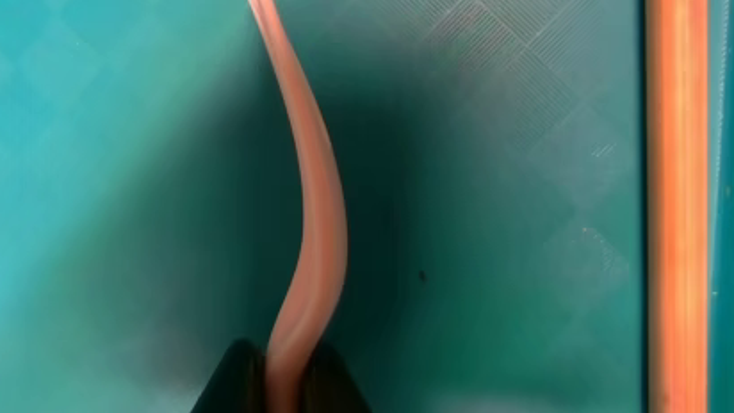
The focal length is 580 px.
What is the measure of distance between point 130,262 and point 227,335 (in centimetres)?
2.2

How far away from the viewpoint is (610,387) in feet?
0.334

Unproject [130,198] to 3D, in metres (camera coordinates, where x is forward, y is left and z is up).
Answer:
(0.098, 0.042, 0.001)

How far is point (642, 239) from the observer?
9.8 centimetres

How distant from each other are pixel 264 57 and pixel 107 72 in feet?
0.093

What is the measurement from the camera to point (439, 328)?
0.101 meters

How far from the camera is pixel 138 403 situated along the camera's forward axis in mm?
104

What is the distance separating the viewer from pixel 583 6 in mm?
92

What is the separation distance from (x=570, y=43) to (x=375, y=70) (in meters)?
0.030

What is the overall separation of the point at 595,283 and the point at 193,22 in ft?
0.258

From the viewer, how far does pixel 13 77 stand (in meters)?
0.095

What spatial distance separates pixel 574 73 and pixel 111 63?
0.252ft

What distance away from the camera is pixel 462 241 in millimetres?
98

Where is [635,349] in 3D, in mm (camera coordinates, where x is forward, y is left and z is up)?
(101, -42, -23)

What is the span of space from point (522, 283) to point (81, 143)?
79 mm

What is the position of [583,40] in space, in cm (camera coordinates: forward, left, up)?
(9.3, -3.3, 2.6)

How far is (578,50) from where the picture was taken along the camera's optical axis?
0.307ft

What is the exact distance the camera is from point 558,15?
9.3 cm
